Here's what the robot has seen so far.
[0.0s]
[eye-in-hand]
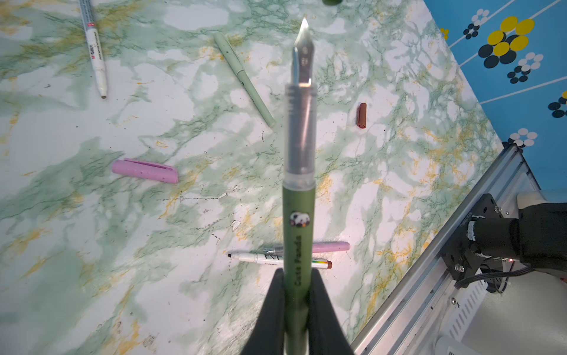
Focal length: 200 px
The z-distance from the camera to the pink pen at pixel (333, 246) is 10.4 inches.
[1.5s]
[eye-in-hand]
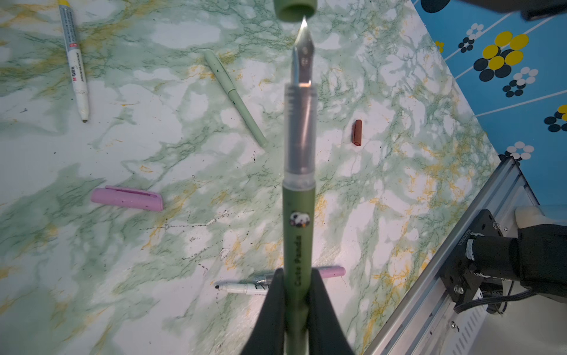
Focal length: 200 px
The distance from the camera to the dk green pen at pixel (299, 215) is 2.6 inches.
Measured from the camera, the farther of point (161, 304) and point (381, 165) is point (381, 165).
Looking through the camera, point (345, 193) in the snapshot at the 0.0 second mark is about 11.7 inches away.
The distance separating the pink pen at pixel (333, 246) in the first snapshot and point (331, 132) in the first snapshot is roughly 6.2 inches.
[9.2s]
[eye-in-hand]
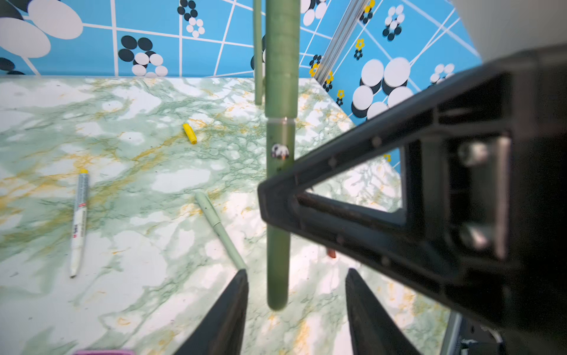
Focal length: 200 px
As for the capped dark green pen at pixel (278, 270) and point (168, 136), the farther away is point (168, 136).
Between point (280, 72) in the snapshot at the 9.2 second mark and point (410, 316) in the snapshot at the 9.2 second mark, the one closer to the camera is point (280, 72) in the snapshot at the 9.2 second mark.
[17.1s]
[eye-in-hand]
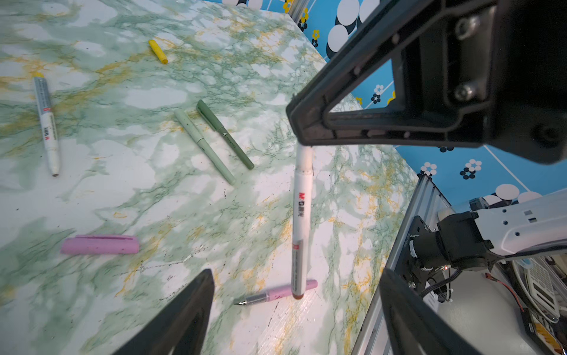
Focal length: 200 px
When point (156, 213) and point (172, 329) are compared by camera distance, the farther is point (156, 213).
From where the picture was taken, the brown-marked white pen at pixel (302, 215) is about 4.2 inches away.
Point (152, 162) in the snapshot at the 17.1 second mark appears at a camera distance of 10.3 inches.
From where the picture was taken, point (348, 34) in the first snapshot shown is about 14.7 inches away.
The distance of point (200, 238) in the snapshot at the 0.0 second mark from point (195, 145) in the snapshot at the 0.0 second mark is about 3.9 inches.
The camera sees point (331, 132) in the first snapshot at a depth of 12.3 inches.
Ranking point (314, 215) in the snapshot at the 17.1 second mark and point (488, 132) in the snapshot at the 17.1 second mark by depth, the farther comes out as point (314, 215) in the snapshot at the 17.1 second mark.
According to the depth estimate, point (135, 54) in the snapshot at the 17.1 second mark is 12.7 inches from the camera.
